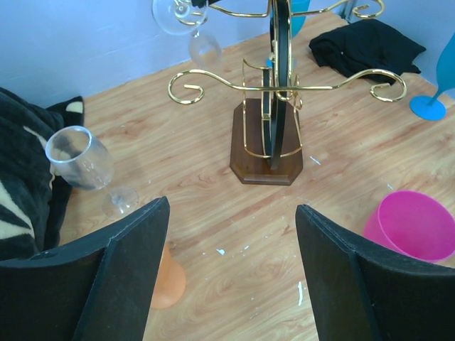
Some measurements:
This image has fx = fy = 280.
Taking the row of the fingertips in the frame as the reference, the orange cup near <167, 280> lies below it.
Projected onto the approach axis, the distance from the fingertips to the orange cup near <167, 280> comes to 0.06 metres.
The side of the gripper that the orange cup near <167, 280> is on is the left.
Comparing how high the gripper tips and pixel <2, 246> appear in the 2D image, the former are higher.
